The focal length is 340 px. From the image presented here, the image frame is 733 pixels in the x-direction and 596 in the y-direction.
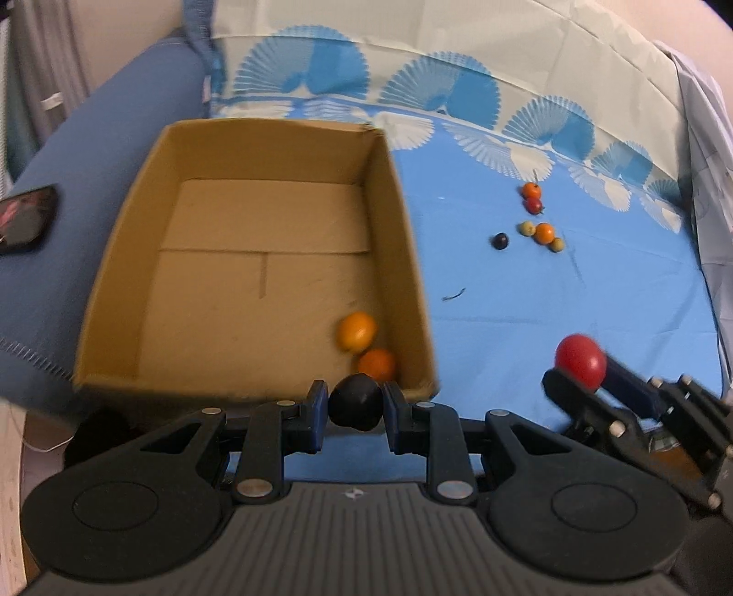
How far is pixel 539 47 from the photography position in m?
0.484

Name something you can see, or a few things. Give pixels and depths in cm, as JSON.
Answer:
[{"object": "dark plum", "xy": [355, 407], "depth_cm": 13.1}, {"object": "cardboard box", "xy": [257, 151], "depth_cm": 40.3}]

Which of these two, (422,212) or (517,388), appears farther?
(422,212)

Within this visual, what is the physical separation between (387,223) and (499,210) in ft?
0.924

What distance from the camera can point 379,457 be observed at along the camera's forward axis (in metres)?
0.328

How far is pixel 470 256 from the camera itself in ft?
1.558

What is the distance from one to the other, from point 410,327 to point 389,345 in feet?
0.197

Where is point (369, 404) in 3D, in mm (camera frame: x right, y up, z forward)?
(5, -39, 132)

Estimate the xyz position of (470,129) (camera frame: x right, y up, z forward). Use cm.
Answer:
(24.5, 38.2, 63.9)

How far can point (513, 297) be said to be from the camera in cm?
45.0

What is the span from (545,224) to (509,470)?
54.7 centimetres

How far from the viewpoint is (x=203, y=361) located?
12.32 inches

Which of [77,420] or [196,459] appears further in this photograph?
[77,420]

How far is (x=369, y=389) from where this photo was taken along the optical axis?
13.5 cm

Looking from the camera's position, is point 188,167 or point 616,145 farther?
point 616,145

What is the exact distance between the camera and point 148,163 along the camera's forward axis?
0.986 ft

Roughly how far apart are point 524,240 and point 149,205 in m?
0.546

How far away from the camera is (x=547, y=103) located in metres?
0.584
